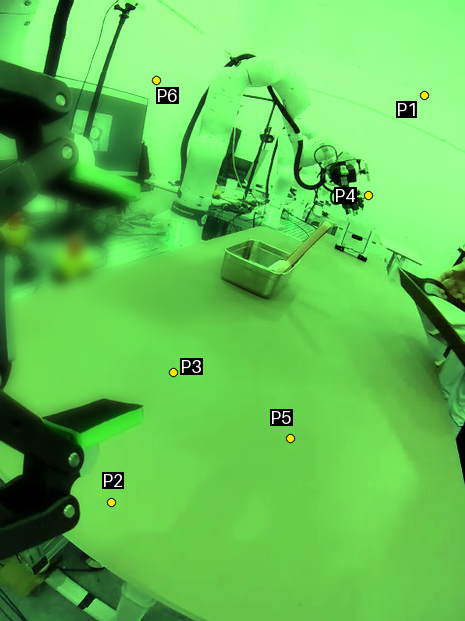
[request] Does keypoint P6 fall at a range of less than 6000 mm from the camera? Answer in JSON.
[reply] {"answer": true}
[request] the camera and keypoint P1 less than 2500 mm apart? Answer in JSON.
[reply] {"answer": false}
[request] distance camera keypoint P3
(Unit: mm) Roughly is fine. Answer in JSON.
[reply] {"answer_mm": 381}
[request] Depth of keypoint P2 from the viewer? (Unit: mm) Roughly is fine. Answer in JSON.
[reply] {"answer_mm": 221}
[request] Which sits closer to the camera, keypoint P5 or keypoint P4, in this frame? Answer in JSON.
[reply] {"answer": "keypoint P5"}
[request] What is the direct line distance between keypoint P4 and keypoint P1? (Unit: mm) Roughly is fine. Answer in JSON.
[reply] {"answer_mm": 1685}
